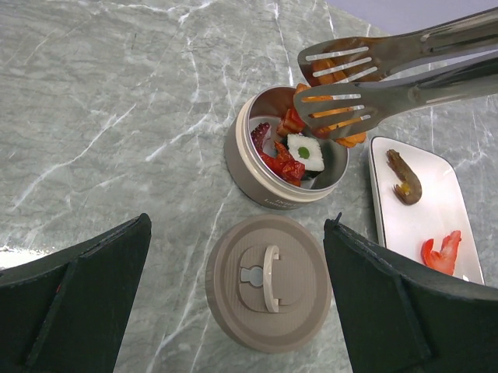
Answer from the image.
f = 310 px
which direction does the round beige lunch box at pixel x=263, y=186 need to be dragged to reach the white plate at pixel x=405, y=227, right or left?

right

So in this shot, is the white plate at pixel x=405, y=227 right or left of the lid?

right

Starting from the round beige lunch box at pixel x=263, y=186, which way in the image do you go to reach the lid: up or down?

down

Would moving the gripper ahead by 0.2 metres carry its fingertips past the round beige lunch box at pixel x=263, y=186?

yes

With a forward move of 0.29 metres, do the fingertips end up short of where they'd be level with the white plate at pixel x=405, y=227?

no

